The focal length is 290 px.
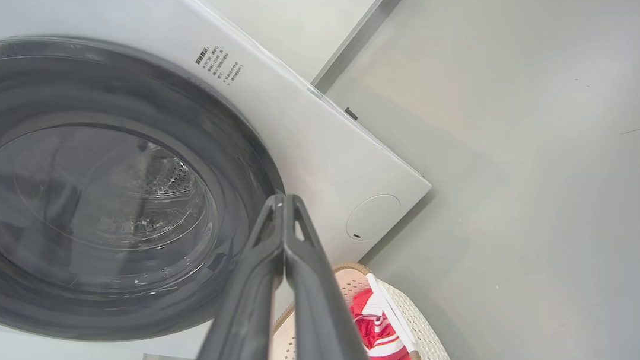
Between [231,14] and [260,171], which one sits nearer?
[260,171]

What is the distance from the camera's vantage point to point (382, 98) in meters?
0.866

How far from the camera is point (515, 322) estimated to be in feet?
1.310

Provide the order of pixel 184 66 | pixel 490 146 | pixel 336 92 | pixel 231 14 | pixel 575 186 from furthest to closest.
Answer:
1. pixel 336 92
2. pixel 231 14
3. pixel 490 146
4. pixel 575 186
5. pixel 184 66

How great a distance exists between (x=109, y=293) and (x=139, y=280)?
2.12 inches

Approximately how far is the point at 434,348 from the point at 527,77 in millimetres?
500

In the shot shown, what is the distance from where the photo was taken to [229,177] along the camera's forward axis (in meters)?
0.400

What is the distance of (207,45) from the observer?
327 millimetres

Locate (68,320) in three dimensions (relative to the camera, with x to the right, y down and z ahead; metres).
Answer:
(-0.421, 0.235, 0.435)

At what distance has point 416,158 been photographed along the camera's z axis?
668 mm

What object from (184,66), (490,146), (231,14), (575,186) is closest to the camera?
(184,66)

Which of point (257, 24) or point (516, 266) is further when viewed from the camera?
point (257, 24)

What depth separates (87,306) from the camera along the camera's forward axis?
0.448 m

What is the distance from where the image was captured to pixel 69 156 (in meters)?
0.355

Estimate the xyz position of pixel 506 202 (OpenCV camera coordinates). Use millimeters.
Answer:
(299, 37, 485)

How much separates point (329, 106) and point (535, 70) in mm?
410

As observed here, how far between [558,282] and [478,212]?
0.507 ft

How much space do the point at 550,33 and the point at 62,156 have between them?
0.821 metres

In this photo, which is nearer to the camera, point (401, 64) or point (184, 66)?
point (184, 66)

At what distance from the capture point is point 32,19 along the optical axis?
0.853 feet

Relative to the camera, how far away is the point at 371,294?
1.568ft

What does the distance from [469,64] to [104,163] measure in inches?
28.88

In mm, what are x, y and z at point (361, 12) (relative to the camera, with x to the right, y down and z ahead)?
(129, -526, 952)
